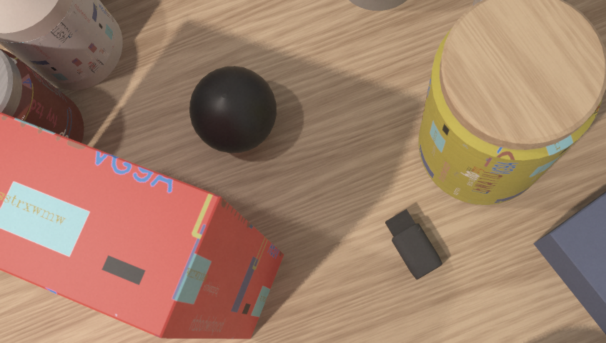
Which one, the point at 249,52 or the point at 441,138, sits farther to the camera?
the point at 249,52

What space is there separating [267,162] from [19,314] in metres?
0.195

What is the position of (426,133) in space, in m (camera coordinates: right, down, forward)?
(0.072, -0.022, 0.420)

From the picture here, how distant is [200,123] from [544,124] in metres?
0.214

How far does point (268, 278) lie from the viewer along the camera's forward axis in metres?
0.452

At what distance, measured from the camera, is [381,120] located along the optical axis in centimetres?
49.3

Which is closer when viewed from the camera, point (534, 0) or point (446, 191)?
point (534, 0)

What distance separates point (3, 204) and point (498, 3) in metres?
0.240

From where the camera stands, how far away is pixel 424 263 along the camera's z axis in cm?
45.1

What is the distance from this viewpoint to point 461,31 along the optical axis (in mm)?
347

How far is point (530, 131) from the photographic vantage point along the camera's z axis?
0.333 metres

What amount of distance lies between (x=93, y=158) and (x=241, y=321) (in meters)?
0.163

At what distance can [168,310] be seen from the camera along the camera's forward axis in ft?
0.904

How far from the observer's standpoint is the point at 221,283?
33.6 centimetres

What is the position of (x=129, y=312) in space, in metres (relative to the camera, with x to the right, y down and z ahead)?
(-0.066, 0.054, 0.277)

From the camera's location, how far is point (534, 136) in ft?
1.090

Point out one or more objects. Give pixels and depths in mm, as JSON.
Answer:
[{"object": "box", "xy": [128, 239], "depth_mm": 283}, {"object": "ball", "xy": [232, 109], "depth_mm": 447}, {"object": "plug", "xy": [413, 245], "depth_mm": 454}, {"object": "jar", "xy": [509, 96], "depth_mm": 338}]

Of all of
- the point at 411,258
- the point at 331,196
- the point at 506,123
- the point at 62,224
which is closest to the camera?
the point at 62,224
